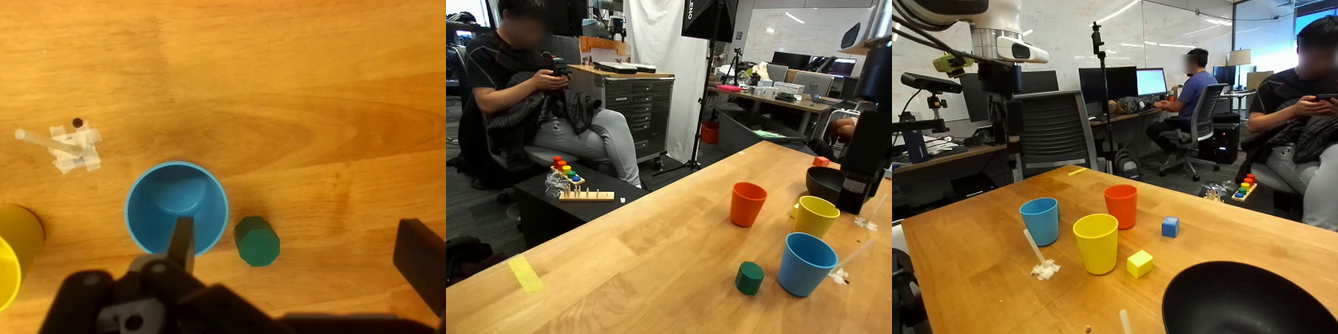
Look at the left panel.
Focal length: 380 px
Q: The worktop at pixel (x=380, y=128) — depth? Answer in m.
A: 0.369 metres.
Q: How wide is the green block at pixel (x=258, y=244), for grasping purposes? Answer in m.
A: 0.041 metres.
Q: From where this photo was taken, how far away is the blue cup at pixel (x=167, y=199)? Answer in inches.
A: 14.3 inches.
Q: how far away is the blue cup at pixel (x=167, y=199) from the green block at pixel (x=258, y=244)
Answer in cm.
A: 9.6 centimetres.
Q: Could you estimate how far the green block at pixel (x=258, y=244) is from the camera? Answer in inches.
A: 13.5 inches.
